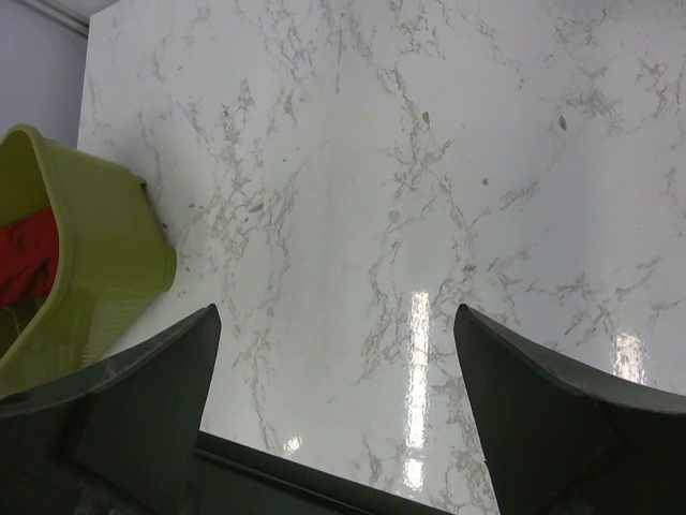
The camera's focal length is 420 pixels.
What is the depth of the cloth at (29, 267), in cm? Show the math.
Actual span: about 13.5 cm
Edges: (29, 217), (29, 297)
Apparent span = 297 - 217 = 80 px
Depth = focal length * actual span / apparent span = 420 * 13.5 / 80 = 70.9 cm
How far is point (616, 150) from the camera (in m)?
0.342
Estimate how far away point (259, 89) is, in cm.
55.8
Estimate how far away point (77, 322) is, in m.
0.531
